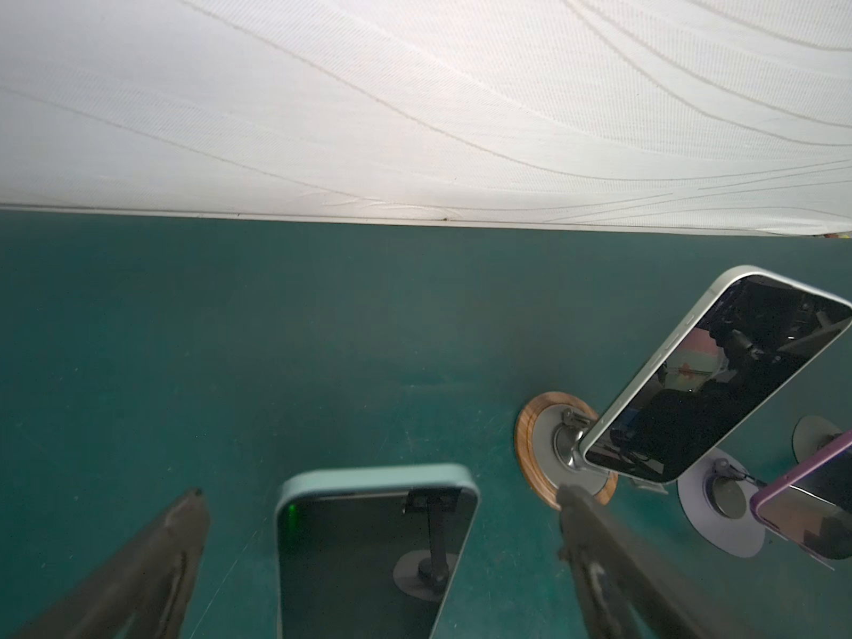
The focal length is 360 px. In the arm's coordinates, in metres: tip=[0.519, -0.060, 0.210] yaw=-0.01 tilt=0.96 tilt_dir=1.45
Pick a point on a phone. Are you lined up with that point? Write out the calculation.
Phone: pixel (372, 529)
Spot straight below the gripper: (366, 516)
Error right in the picture ≈ 0.003 m
Error up in the picture ≈ -0.004 m
Picture right, in the arm's axes = (cos(yaw), sin(yaw)) = (cos(-0.01), sin(-0.01)) = (1.000, -0.010)
Picture up, in the arm's axes = (-sin(yaw), cos(yaw)) = (0.010, 1.000)
Move = error right × picture right + error up × picture up = 0.003 × (1.000, -0.010) + (-0.004) × (0.010, 1.000) = (0.003, -0.004) m
Goal = tip + move = (0.519, -0.060) + (0.003, -0.004) = (0.522, -0.064) m
Distance to move = √(0.003² + (-0.004)²) = 0.005 m
Lined up (within 0.02 m)? 0.005 < 0.02, so yes
